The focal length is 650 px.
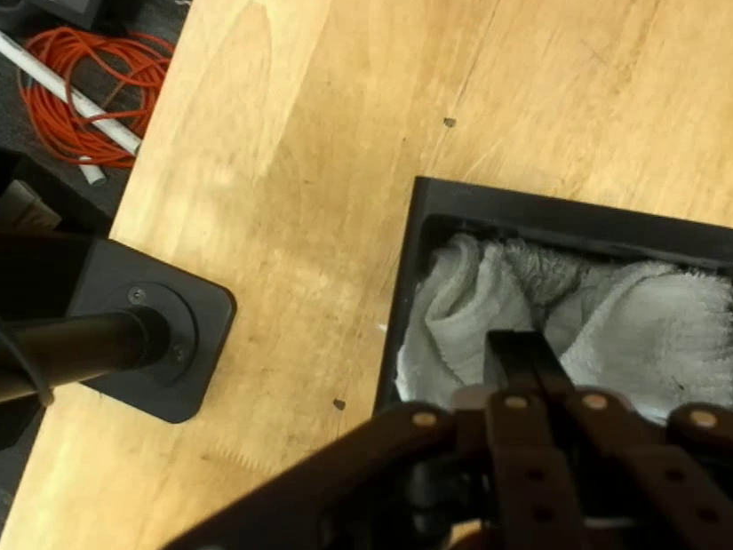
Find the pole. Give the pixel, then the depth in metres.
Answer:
(101,345), 0.285 metres

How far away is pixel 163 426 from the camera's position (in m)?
0.35

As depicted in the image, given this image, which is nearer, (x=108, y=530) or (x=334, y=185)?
(x=334, y=185)

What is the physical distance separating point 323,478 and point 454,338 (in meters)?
0.11

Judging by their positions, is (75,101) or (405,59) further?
(75,101)

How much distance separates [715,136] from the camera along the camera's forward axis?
0.30 metres

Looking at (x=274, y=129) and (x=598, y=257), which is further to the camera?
(x=274, y=129)

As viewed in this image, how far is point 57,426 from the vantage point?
363 mm

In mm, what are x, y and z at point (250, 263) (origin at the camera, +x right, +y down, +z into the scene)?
(-60, -6, 344)

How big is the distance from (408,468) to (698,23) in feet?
0.95

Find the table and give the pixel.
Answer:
[324, 227]

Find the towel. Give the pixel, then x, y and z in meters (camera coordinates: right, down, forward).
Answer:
(657, 330), at (0.096, 0.018, 0.210)

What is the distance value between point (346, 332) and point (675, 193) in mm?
175

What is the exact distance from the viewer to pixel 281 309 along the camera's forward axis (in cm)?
34.1

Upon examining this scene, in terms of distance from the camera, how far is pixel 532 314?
229 millimetres

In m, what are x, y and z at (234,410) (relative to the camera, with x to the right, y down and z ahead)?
(-0.069, 0.071, 0.346)

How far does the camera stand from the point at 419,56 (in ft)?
1.07

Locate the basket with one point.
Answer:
(643, 218)

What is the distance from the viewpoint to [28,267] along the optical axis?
3.317 feet

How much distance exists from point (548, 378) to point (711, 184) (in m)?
0.22

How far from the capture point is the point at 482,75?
0.32 meters
